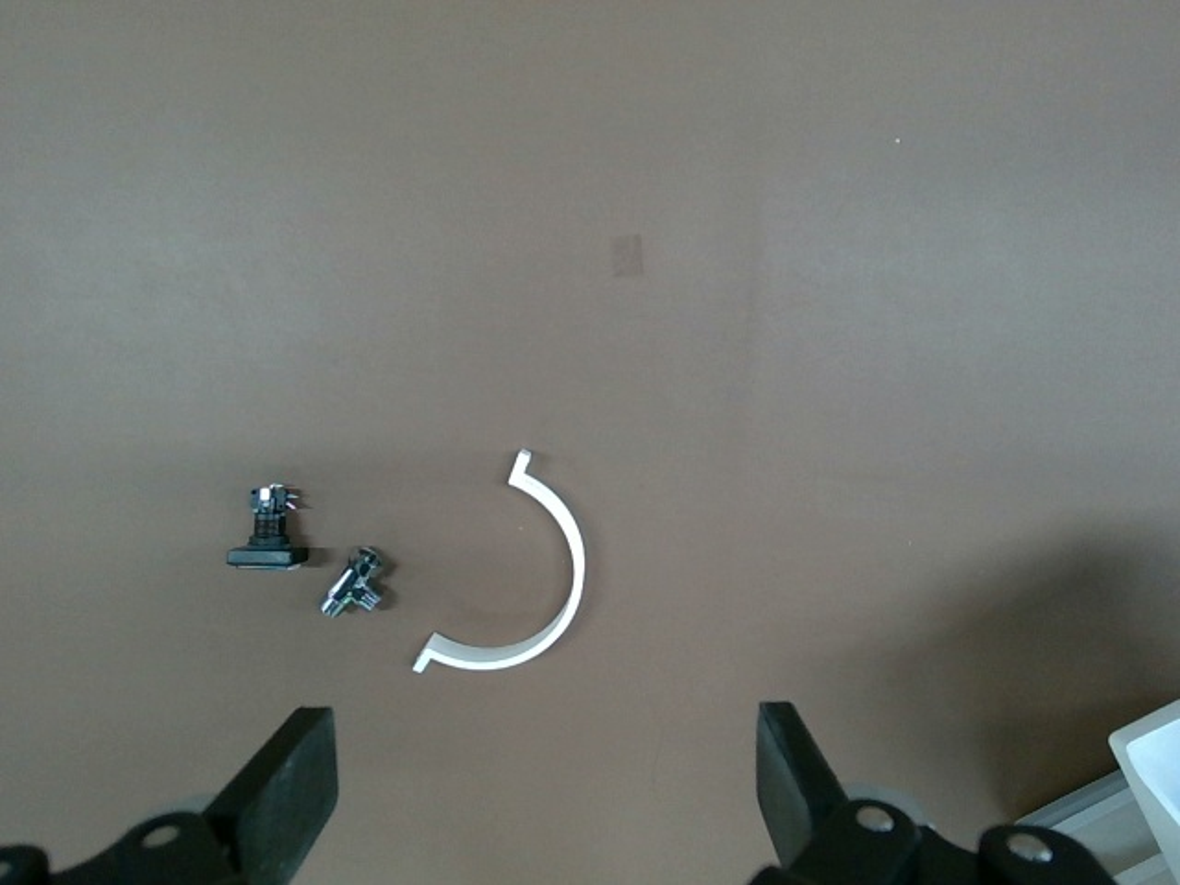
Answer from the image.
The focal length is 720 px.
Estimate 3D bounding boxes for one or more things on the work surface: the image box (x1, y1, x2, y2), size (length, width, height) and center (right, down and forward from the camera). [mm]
1. small metal connector: [321, 548, 384, 618]; [61, 36, 17]; [-181, 114, 563] mm

